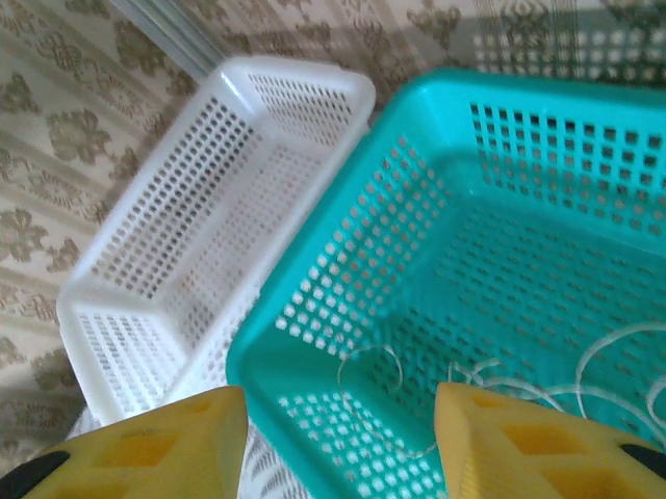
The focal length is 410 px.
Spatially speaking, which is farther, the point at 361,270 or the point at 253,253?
the point at 253,253

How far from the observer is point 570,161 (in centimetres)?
25.7

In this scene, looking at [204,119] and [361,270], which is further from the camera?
[204,119]

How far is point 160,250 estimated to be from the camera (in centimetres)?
49.8

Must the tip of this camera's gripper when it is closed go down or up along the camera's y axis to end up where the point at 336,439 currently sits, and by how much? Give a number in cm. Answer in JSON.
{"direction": "down", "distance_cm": 8.0}

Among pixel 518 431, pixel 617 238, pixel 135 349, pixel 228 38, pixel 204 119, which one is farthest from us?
pixel 228 38

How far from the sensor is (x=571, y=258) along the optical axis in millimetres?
281

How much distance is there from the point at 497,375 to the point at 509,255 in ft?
0.294

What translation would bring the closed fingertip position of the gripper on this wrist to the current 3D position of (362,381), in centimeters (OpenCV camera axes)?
(2.0, 7.0, 23.1)

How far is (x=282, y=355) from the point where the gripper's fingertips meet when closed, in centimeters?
20.2

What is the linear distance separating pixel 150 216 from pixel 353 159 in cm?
30.2

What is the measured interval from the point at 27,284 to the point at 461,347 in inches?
20.31

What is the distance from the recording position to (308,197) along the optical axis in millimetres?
299

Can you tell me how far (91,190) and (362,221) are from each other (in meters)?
0.405

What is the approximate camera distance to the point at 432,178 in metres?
0.324

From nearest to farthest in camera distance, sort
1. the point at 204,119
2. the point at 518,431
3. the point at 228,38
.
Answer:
the point at 518,431
the point at 204,119
the point at 228,38

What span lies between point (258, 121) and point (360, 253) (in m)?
0.282

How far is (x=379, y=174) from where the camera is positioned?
297 millimetres

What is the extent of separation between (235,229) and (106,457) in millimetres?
442

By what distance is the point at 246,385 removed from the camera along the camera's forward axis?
10.19 inches

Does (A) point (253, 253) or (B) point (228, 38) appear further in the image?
(B) point (228, 38)

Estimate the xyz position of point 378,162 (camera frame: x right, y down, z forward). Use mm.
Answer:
(30, -62, 293)

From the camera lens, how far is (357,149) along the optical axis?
292 mm

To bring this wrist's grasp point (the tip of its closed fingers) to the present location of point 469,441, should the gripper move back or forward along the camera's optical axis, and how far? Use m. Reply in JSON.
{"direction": "back", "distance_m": 0.021}

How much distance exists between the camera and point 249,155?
0.520 meters

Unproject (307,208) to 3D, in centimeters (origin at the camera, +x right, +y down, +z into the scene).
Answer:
(-2.1, -3.0, 29.7)

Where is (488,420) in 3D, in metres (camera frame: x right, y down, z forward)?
(0.027, 0.030, 0.071)
